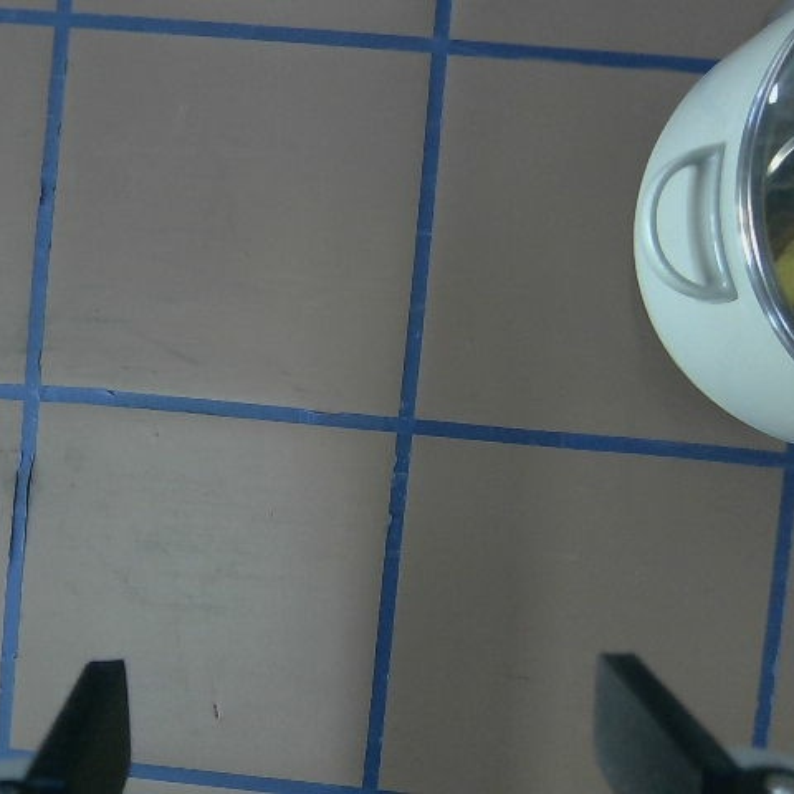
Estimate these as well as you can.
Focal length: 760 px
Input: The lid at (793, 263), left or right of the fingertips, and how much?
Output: right 0.243 meters
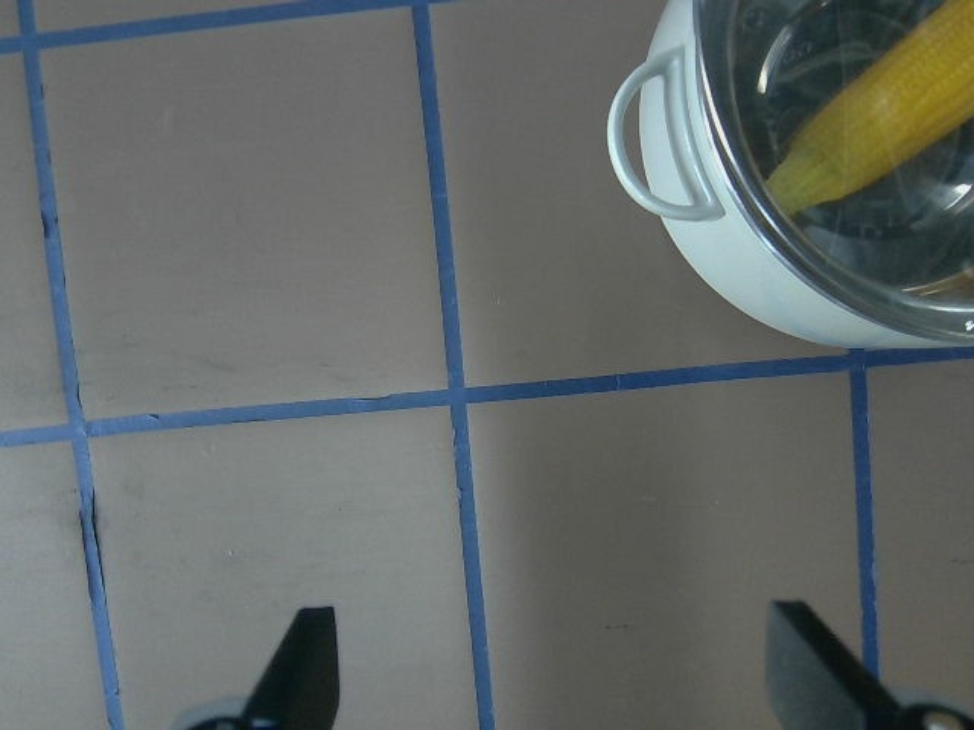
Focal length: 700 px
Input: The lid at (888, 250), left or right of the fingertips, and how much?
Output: right 0.196 meters
